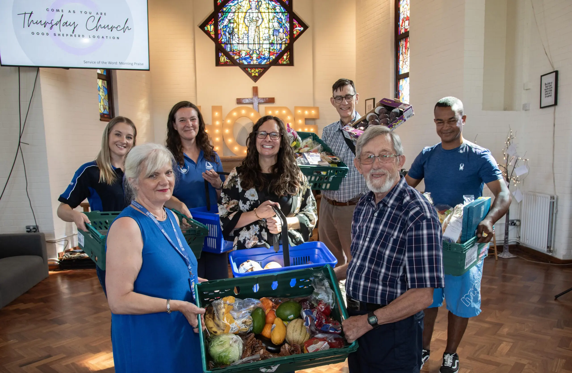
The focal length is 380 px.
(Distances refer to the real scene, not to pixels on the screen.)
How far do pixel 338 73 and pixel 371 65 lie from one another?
96cm

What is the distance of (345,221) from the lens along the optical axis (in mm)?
3230

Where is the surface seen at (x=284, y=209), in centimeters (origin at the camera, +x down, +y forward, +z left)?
(13, 223, 1)

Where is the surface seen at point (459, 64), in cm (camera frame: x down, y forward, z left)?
(-185, 574, -263)

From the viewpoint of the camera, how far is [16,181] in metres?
5.36

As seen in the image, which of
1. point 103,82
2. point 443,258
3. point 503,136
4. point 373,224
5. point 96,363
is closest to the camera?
point 373,224

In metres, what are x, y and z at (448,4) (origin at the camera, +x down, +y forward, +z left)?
(-2.85, 5.91, -2.53)

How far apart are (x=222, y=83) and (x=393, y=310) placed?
827 cm

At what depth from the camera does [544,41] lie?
17.7 ft

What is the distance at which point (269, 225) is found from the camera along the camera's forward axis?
203 cm

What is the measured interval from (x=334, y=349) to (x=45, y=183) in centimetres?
557

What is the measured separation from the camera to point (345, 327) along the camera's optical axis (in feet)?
4.48

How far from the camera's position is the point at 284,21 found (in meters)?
9.12

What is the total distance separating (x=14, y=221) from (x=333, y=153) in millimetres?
5023

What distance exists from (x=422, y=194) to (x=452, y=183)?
2.20 feet

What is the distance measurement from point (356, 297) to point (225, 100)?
796 cm

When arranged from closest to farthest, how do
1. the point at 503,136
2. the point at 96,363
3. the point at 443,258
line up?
1. the point at 443,258
2. the point at 96,363
3. the point at 503,136

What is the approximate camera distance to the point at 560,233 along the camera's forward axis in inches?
204

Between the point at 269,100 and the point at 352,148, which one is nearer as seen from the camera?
the point at 352,148

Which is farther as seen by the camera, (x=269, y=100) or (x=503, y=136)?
(x=269, y=100)

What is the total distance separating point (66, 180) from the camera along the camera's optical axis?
5.87 m

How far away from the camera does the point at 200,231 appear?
2023mm

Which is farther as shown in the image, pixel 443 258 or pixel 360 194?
pixel 360 194
